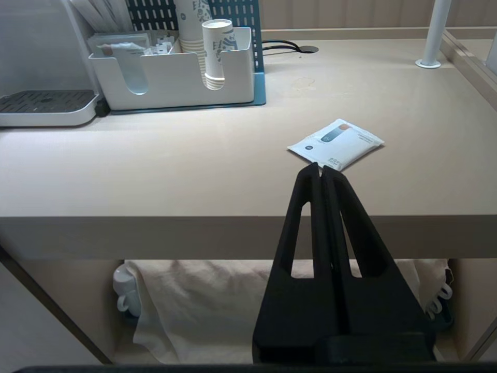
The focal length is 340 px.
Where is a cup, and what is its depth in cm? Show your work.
Position in the image: (218, 27)
Endpoints: (205, 50), (237, 47)
Span in pixels = √((237 - 205)² + (50 - 47)²) = 32 px
Physical span ≈ 5.5 cm
Depth = focal length · physical span / span in pixels = 340 · 5.5 / 32 = 58.4 cm
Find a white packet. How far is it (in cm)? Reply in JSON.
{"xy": [335, 145], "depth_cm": 53.2}
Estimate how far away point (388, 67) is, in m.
0.775
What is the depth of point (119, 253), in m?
0.497
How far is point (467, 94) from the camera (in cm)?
66.6
